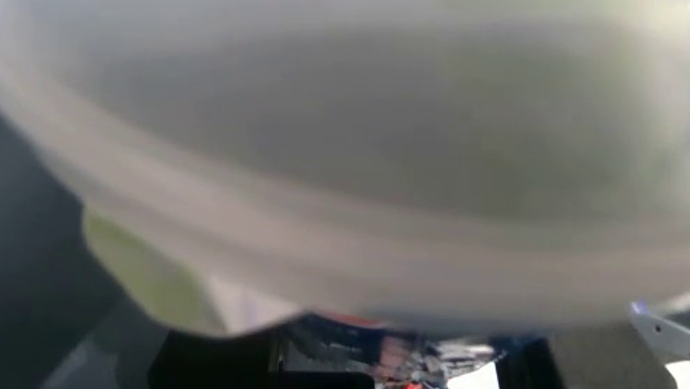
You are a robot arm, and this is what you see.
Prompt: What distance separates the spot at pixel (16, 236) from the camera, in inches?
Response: 9.2

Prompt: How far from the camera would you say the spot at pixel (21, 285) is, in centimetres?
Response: 22.1

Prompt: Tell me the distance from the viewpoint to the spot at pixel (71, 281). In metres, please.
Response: 0.226

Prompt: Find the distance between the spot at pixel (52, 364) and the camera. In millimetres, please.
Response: 204

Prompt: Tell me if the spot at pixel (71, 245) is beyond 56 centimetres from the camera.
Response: Nope

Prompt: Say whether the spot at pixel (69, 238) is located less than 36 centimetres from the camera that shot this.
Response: Yep

